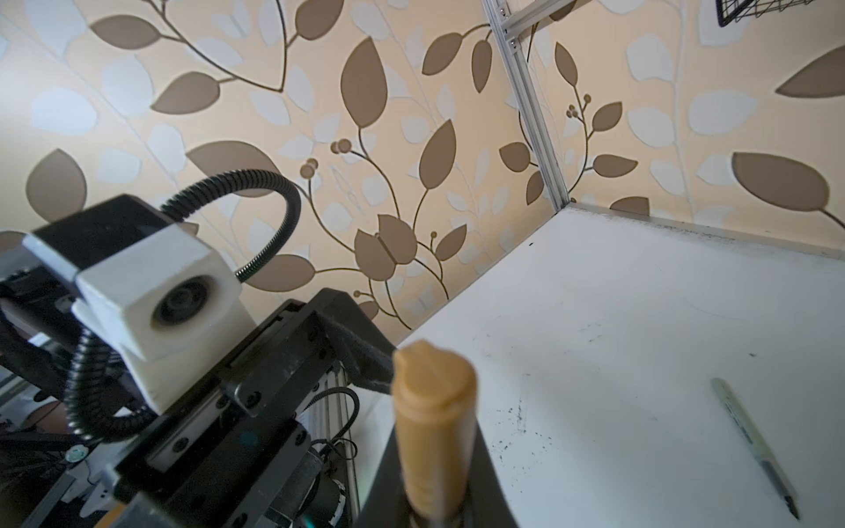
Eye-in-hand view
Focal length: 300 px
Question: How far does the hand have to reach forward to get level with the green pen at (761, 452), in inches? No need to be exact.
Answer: 5

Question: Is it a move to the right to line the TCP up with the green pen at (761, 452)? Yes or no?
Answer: Yes

